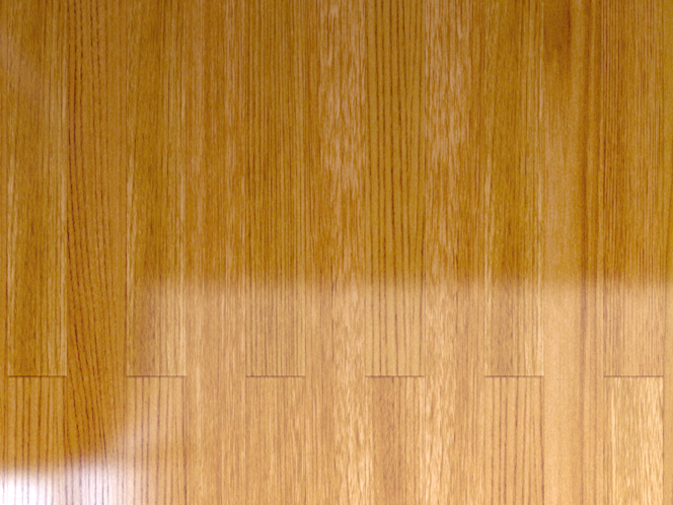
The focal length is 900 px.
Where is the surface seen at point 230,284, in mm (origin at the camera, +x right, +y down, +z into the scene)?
(-46, 14, 396)

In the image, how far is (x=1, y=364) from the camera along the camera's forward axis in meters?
0.40

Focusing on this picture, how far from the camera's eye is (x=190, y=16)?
1.31 feet

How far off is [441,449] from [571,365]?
7 centimetres

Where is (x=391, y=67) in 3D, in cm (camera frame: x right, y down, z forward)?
(2, -8, 39)

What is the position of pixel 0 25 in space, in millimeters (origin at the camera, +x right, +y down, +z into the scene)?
(-146, -99, 404)

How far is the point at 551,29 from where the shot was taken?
39 cm

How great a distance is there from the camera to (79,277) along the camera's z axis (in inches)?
15.7

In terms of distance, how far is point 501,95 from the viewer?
1.28 ft

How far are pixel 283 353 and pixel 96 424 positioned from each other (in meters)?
0.09

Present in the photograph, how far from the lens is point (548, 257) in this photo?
39cm

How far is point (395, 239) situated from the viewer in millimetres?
392

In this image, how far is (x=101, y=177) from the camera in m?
0.40

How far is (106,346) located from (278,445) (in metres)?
0.09

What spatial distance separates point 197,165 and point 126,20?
0.23 ft

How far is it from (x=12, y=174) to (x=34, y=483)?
13cm

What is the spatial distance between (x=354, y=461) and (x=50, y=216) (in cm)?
17

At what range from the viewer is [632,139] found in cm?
39
